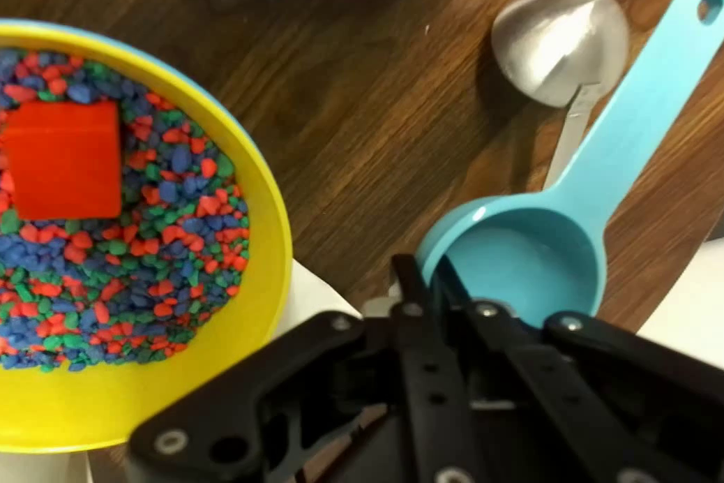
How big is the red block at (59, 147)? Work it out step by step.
True span ~ 3.8 cm
Edges: (59, 102), (61, 219)
Span in pixels = sqrt((61 - 59)**2 + (219 - 102)**2) = 117 px
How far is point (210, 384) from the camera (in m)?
0.099
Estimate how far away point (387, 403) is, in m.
0.124
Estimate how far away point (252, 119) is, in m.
0.253
